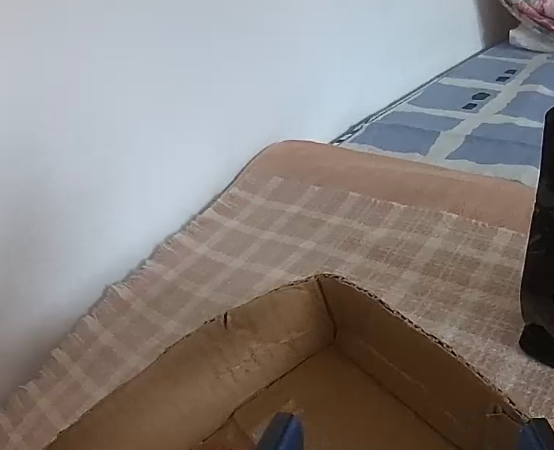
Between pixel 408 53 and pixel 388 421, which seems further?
pixel 408 53

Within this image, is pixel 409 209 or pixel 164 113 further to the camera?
pixel 164 113

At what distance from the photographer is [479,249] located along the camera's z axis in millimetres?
321

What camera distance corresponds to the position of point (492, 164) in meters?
0.444

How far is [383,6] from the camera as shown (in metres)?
0.628

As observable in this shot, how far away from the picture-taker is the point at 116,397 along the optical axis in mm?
221

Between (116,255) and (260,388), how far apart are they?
23.1 cm

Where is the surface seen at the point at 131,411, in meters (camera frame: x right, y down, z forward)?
(-0.084, 0.095, 0.226)

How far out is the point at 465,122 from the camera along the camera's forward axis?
0.564 metres

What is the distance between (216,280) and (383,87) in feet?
1.467

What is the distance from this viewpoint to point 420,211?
38.0 cm

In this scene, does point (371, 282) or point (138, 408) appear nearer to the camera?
point (138, 408)

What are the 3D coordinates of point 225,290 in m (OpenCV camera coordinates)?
(-0.042, 0.051, 0.364)

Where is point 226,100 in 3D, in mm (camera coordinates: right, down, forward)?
(-59, -135, 484)

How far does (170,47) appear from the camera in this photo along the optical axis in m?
0.418

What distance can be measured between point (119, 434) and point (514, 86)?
2.384 ft

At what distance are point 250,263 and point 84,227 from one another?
0.162 meters

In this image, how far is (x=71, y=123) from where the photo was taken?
367 millimetres

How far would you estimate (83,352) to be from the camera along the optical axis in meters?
0.352

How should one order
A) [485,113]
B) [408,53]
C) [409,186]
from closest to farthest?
[409,186] < [485,113] < [408,53]

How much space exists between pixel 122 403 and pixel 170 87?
1.011 ft

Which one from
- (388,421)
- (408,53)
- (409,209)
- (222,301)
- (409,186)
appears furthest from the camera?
(408,53)

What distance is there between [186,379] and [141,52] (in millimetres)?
303
